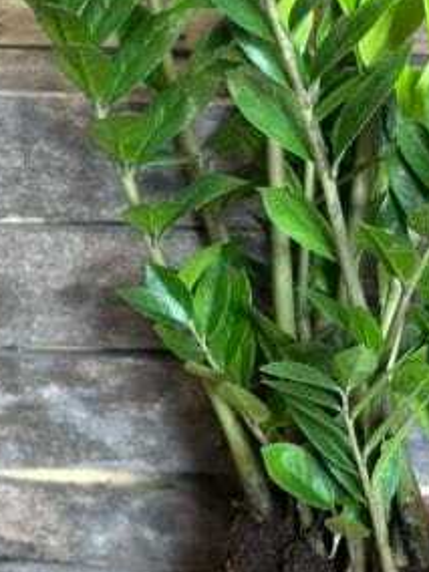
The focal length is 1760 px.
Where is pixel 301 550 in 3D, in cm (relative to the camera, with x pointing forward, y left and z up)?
(128, -6, -19)

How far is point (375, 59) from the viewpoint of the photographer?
1193 millimetres

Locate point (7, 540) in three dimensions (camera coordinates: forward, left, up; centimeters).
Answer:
(151, 17, -21)

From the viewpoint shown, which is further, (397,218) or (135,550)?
(135,550)

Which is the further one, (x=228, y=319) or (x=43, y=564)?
(x=43, y=564)

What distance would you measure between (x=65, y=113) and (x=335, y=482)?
0.35 metres

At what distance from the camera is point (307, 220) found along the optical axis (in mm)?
1156

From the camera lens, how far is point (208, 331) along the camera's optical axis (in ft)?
3.96

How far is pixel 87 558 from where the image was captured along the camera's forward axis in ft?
4.94

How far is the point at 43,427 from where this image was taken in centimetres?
145

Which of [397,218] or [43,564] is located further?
[43,564]

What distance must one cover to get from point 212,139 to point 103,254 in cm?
14

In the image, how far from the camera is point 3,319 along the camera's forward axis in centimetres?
141

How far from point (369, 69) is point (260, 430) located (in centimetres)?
28

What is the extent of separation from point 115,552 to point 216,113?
15.8 inches

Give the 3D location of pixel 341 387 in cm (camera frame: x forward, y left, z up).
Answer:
(113, -8, -6)

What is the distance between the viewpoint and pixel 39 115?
4.37 feet

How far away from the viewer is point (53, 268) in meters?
1.39

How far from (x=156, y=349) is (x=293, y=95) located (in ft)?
1.13

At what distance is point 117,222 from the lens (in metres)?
1.37

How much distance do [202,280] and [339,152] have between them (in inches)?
5.4
